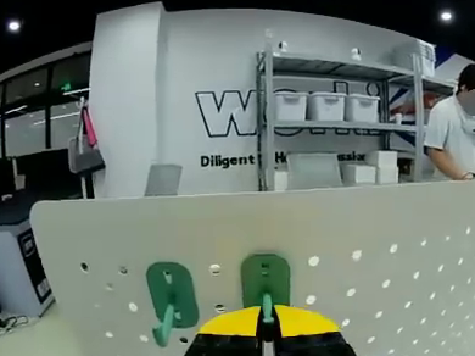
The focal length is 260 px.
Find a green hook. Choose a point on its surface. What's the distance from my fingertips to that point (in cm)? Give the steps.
Where the fingertips would meet: pixel (257, 285), depth: about 12.4 cm
Green hook: pixel (266, 285), depth: about 12.8 cm
Ahead = object depth - fingertip depth = 12.8 - 12.4 = 0.4 cm
Right of the fingertips: about 0.4 cm
Down from the fingertips: about 0.1 cm
Distance = sqrt(ahead^2 + right^2 + down^2) = sqrt(0.4^2 + 0.4^2 + 0.1^2) = 0.6 cm
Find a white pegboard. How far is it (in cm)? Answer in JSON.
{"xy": [414, 254], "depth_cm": 14.2}
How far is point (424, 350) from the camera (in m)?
0.173
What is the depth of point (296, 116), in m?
2.014
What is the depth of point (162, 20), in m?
2.045
